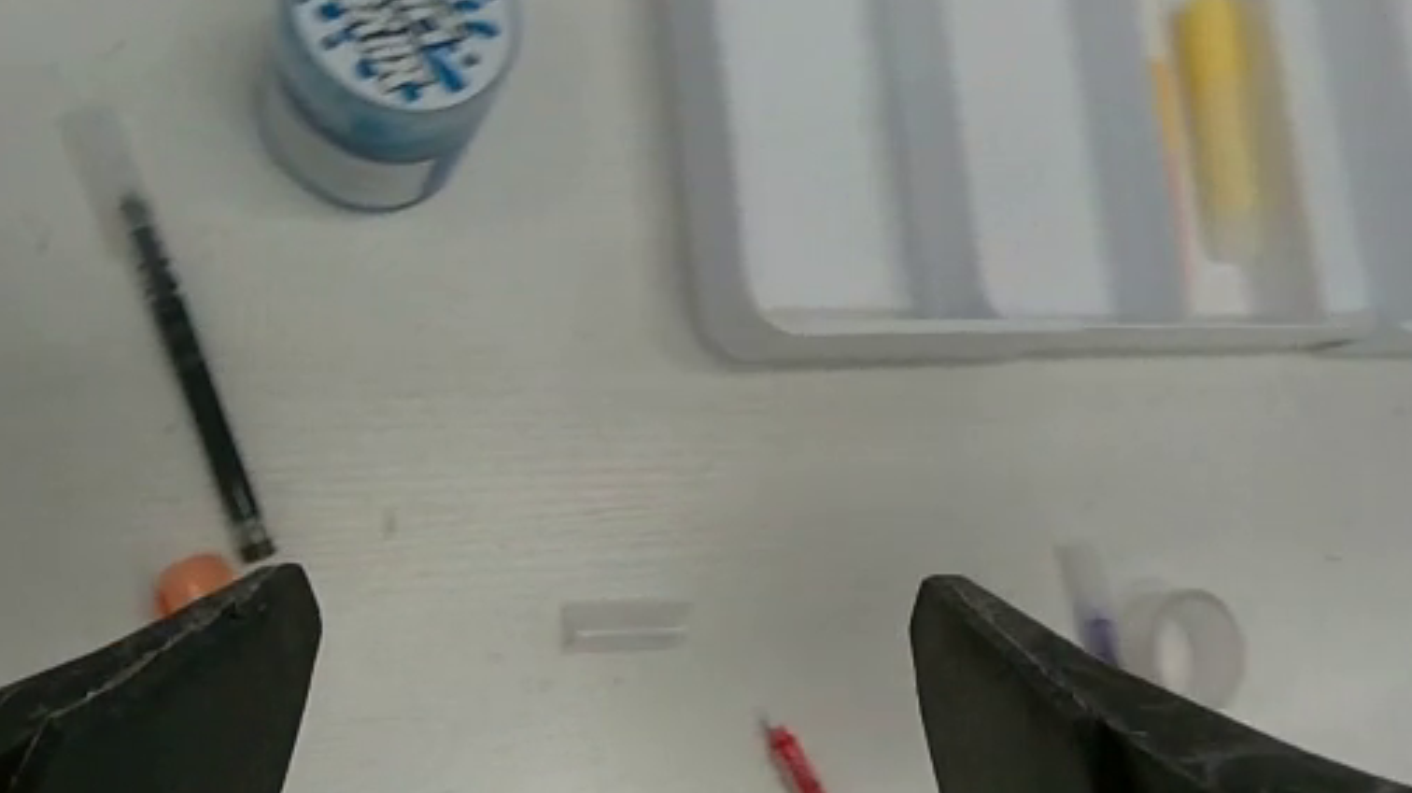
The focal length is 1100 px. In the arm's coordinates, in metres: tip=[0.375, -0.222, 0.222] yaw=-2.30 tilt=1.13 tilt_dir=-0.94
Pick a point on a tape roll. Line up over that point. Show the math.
Tape roll: pixel (1178, 637)
Where the gripper would land: (364, 650)
Error right in the image ≈ 0.320 m
Error up in the image ≈ 0.010 m
Image right, in the arm's axes = (cos(yaw), sin(yaw)) = (cos(-2.30), sin(-2.30)) = (-0.666, -0.746)
Image up, in the arm's axes = (-sin(yaw), cos(yaw)) = (0.746, -0.666)
Move = error right × image right + error up × image up = 0.320 × (-0.666, -0.746) + 0.010 × (0.746, -0.666) = (-0.206, -0.245) m
Target = tip + move = (0.375, -0.222) + (-0.206, -0.245) = (0.169, -0.467) m
Distance to move = √((-0.206)² + (-0.245)²) = 0.320 m
Lined up to begin with (within 0.02 m)? 0.320 ≥ 0.02, so no
